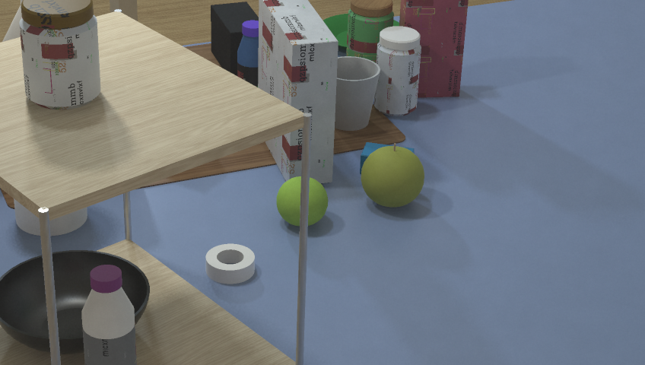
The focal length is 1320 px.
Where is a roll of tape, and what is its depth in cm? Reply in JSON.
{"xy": [232, 271], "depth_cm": 152.9}
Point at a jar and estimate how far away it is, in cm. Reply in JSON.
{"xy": [398, 71], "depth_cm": 188.5}
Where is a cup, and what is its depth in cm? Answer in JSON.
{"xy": [354, 92], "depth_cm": 184.2}
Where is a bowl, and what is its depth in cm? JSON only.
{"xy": [70, 296], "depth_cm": 146.9}
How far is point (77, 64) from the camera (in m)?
1.212
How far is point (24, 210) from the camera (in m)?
1.601
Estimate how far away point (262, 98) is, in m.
1.270
